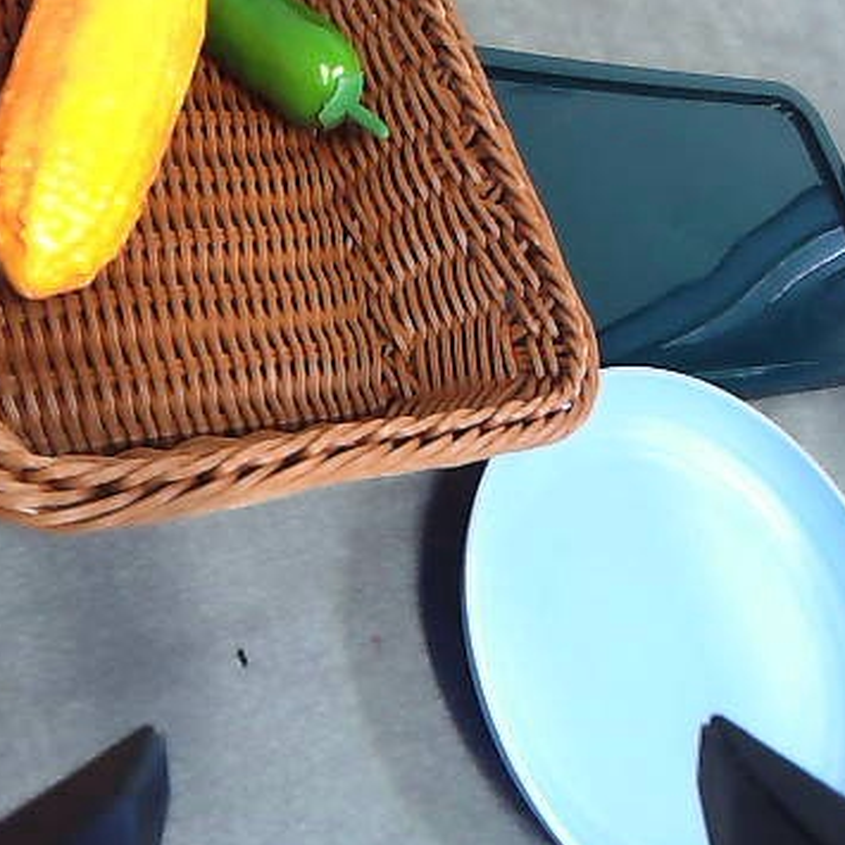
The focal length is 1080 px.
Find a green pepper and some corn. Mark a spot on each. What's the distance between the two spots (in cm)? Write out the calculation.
Green pepper: at (279, 41), depth ≈ 34.9 cm
Corn: at (91, 98), depth ≈ 28.3 cm
Difference across the image ≈ 5.8 cm
Depth difference = 34.9 - 28.3 = 6.6 cm
Distance = sqrt(difference across the image^2 + depth difference^2) = sqrt(5.8^2 + 6.6^2) = 8.8 cm
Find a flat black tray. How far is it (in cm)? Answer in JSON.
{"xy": [705, 205], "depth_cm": 49.9}
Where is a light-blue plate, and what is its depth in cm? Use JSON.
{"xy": [693, 636], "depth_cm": 39.7}
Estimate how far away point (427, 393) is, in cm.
35.0
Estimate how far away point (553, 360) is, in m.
0.330
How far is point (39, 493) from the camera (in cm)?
23.1
